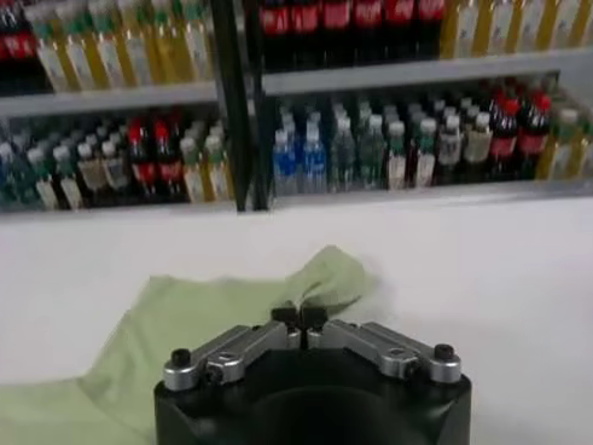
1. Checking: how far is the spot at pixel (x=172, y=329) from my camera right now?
roughly 264 mm
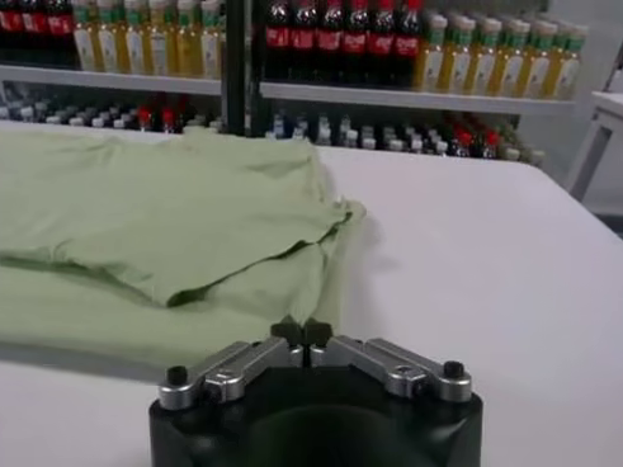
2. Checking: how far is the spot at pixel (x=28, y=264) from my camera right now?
roughly 293 mm
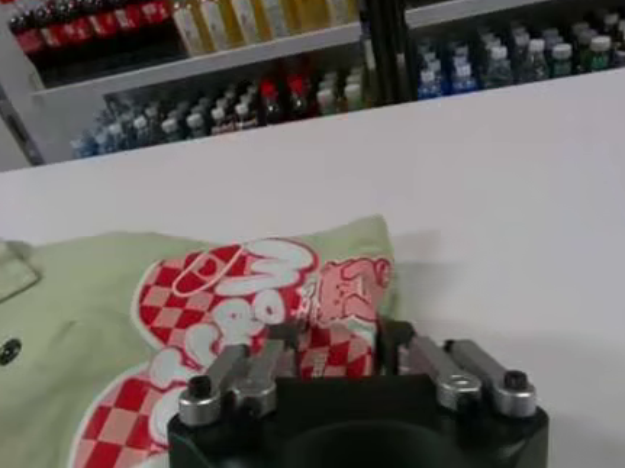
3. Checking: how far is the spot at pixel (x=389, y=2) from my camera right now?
roughly 970 mm
